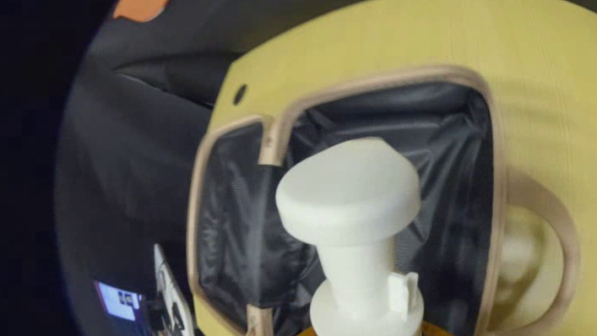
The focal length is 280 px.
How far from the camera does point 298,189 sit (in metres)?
0.071

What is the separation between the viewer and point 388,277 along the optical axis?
7.2 cm

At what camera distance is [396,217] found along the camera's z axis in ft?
0.195

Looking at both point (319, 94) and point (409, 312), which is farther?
point (319, 94)

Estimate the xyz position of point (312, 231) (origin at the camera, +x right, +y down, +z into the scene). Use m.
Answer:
(0.003, 0.017, 0.064)

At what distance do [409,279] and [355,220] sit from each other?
0.038 meters

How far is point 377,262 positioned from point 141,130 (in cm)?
75.0

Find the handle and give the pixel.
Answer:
(542, 265)

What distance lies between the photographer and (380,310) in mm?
75

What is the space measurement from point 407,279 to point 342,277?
0.074 ft

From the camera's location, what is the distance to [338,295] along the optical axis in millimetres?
77

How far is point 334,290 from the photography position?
77mm

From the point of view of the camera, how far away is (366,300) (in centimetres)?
7.2

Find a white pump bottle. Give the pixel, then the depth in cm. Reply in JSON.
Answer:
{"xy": [360, 273], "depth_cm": 6.8}

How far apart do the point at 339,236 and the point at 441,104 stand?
8.14 inches

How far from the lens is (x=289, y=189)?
7.2 cm

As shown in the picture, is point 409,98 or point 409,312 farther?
point 409,98

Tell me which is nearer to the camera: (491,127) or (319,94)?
(491,127)

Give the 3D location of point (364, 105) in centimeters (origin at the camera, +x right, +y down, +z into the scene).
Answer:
(6.1, -7.1, 26.2)
